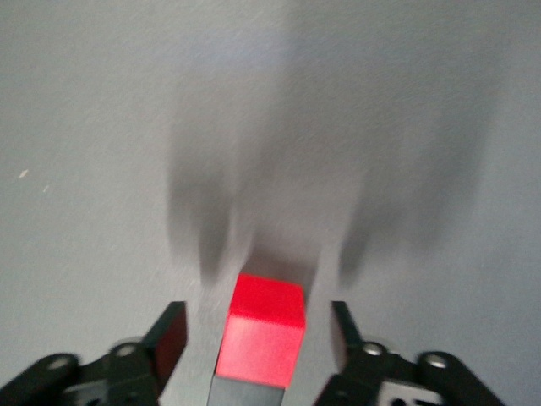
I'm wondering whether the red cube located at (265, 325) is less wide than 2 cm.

no

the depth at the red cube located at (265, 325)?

13.3 cm

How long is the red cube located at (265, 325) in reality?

5.0 cm

